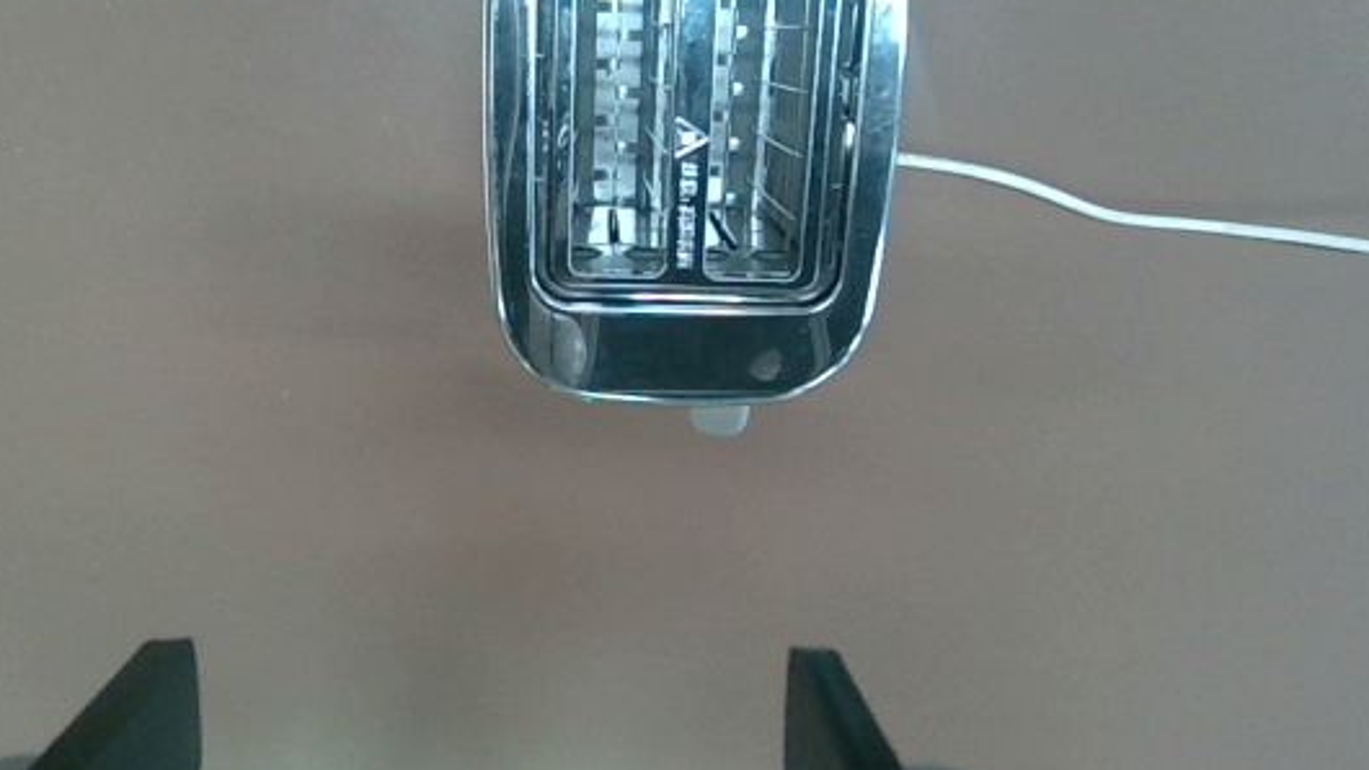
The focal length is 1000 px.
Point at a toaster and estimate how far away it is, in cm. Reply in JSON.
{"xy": [703, 71], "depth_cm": 37.0}
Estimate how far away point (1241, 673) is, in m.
0.627
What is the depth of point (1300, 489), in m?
0.593
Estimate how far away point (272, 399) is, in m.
0.595
